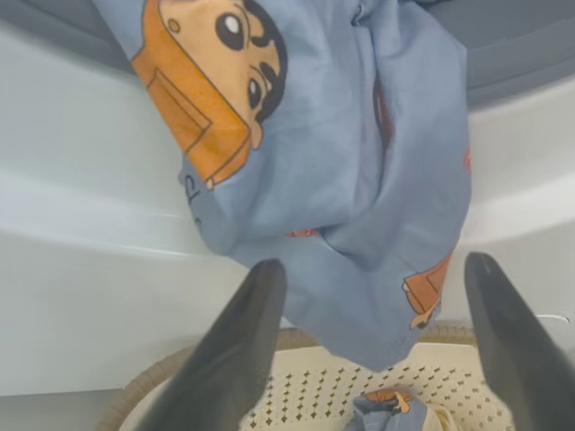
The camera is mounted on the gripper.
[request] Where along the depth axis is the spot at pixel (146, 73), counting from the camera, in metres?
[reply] 0.139 metres
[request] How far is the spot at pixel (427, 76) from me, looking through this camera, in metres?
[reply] 0.145 metres
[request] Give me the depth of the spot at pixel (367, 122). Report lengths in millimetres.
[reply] 141 millimetres
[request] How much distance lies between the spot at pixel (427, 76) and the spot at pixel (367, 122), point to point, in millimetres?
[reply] 28 millimetres
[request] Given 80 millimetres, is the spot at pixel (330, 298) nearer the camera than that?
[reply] No
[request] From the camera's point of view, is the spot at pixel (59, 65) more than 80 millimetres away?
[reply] Yes
